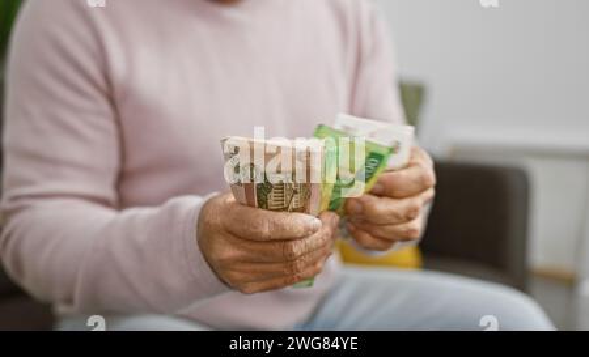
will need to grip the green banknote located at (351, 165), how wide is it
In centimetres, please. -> Somewhere near 5.3 centimetres.
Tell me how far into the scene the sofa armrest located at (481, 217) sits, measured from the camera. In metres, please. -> About 1.386 metres from the camera.
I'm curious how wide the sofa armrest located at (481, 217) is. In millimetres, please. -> Around 173 millimetres, I'd say.
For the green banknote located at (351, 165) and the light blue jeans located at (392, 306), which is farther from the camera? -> The light blue jeans is deeper.
